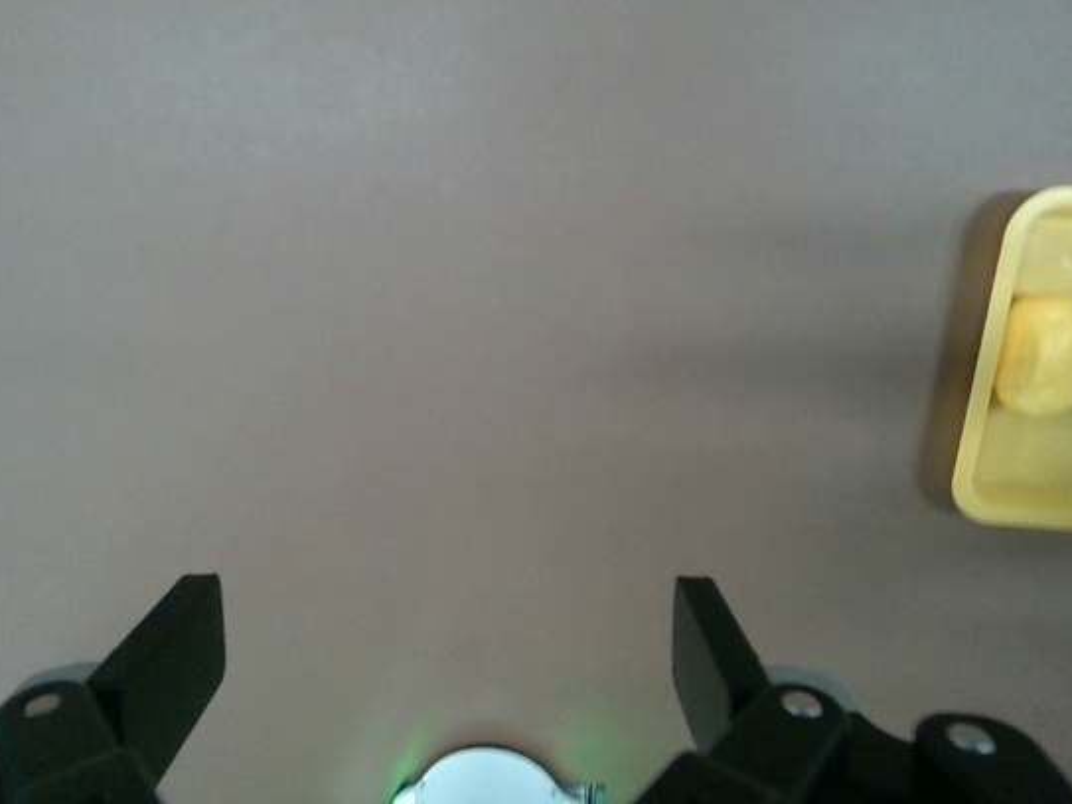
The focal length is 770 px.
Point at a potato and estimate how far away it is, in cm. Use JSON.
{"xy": [1051, 352], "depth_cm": 54.6}
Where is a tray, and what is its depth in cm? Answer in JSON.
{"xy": [1047, 506], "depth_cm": 60.1}
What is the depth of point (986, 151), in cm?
55.6
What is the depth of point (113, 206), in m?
0.63
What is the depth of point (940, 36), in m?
0.54
